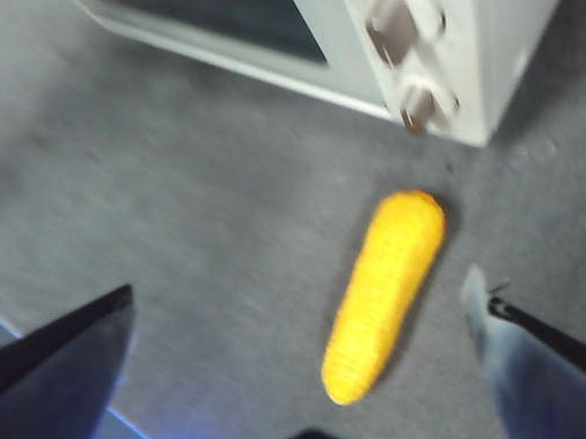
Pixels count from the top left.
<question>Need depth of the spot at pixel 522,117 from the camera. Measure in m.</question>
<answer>0.336 metres</answer>
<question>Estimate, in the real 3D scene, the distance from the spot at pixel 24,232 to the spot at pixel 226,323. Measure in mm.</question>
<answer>218 millimetres</answer>
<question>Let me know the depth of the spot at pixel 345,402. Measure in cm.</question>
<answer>30.9 centimetres</answer>
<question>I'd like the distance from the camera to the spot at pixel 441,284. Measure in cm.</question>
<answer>32.6 centimetres</answer>
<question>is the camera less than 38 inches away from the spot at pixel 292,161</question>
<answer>yes</answer>
